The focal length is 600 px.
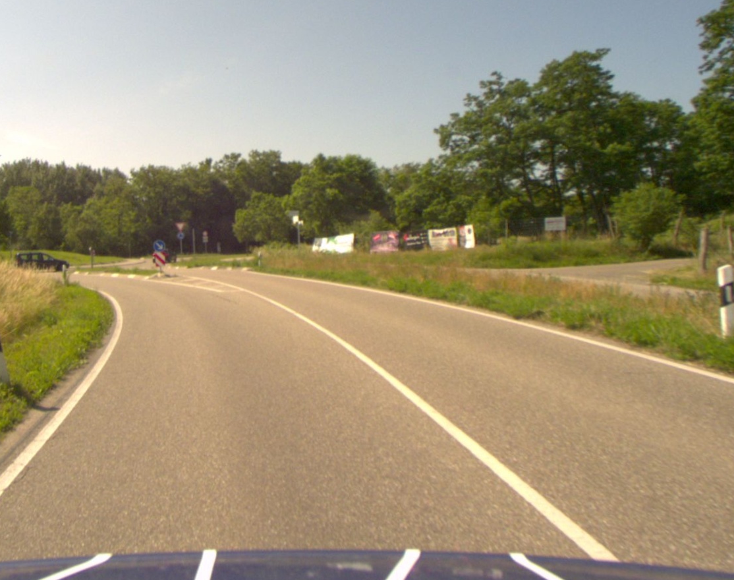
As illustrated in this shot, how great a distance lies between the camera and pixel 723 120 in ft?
191

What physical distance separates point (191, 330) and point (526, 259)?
21479 millimetres

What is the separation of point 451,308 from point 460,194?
6159cm

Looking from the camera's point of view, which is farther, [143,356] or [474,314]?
[474,314]

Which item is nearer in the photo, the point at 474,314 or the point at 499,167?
the point at 474,314

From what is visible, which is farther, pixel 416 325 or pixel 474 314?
pixel 474 314

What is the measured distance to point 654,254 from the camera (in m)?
32.1

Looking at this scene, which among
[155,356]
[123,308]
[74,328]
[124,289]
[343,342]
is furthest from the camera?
[124,289]

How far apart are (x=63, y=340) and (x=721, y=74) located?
67.8 m

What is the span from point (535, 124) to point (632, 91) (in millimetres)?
29497

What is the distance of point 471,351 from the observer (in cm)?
885

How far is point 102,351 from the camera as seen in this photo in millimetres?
9412

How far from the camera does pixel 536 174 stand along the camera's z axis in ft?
280

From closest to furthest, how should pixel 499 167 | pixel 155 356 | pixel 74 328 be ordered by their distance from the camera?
1. pixel 155 356
2. pixel 74 328
3. pixel 499 167

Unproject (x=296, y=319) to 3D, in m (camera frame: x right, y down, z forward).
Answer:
(-1.56, 0.61, 12.55)

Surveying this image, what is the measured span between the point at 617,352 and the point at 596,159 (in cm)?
7645

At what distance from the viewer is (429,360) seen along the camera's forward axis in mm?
8356

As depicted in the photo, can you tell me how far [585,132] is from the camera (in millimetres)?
69846

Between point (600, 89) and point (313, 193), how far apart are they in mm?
35666

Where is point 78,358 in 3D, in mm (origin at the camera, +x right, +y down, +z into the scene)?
(-4311, 1058, 8272)

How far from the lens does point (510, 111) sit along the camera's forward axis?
76.2 metres

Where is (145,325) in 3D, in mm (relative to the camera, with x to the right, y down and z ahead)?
(-4852, 800, 12350)

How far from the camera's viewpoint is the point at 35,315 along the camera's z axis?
42.5 ft
